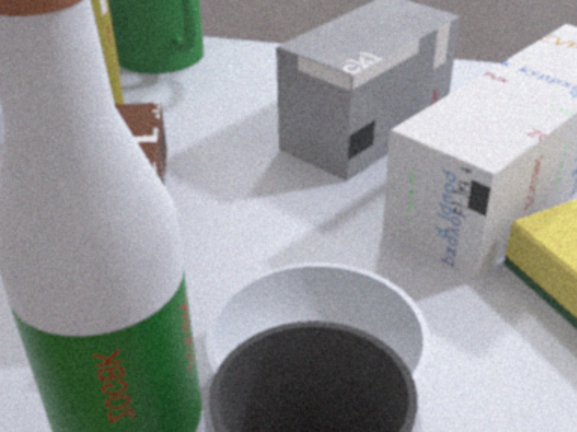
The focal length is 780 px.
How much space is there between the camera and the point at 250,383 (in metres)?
0.287

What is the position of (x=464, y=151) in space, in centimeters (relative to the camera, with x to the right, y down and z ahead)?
(9.4, -3.4, 41.7)

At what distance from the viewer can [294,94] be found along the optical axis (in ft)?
1.710

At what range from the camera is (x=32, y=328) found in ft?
0.835

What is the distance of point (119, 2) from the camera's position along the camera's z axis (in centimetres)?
62.8

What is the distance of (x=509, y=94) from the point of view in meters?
0.468

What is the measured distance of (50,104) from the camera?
218 millimetres

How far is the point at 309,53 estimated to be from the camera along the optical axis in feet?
1.652

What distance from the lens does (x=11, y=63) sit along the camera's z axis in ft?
0.696

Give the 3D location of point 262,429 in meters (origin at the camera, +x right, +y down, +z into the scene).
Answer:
(-0.010, 0.084, 0.302)

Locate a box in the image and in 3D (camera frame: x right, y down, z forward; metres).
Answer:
[362,82], at (0.046, -0.083, 0.491)
